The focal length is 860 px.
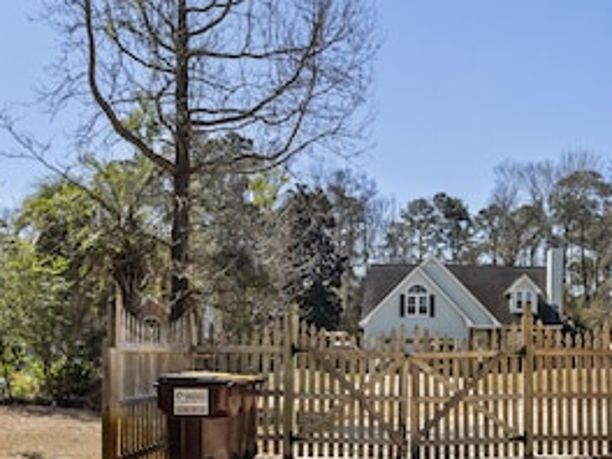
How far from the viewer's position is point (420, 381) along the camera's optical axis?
12.2 m

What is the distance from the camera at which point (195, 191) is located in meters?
19.1

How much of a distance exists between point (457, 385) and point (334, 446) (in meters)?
1.93

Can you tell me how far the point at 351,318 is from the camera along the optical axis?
172 ft

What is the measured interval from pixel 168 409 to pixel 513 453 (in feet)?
16.0

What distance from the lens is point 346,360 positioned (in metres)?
11.6

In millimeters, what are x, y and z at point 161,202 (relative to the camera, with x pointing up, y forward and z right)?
(523, 20101, -3110)

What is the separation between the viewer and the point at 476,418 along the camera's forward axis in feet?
37.5

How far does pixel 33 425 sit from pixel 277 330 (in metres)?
5.08

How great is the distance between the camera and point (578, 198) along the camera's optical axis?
2007 inches

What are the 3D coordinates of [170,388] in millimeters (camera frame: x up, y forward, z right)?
(-1711, 9387, -1417)

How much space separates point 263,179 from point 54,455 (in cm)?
927

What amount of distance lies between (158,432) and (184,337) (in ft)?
5.82

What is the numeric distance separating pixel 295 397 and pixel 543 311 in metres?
35.2

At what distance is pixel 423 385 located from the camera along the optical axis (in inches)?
459

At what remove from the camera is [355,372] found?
456 inches

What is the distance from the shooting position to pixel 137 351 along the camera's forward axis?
9512 millimetres

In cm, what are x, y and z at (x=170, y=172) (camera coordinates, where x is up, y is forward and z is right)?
(100, 1697, -244)
